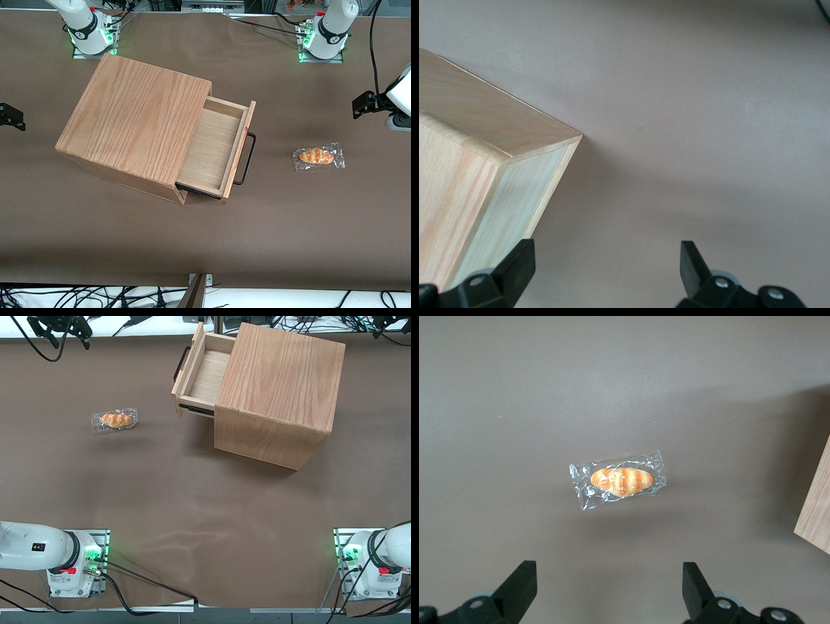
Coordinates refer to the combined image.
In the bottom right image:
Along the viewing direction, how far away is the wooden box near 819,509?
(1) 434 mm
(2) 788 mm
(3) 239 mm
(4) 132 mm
1
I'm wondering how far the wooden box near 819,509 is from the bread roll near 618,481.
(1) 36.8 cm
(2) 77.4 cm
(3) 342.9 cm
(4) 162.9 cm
1
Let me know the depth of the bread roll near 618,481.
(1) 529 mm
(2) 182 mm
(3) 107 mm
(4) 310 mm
1
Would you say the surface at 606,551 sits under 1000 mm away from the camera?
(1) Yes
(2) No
1
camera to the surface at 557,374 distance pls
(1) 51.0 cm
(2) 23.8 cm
1
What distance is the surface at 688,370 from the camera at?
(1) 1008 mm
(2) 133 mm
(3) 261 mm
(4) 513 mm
4
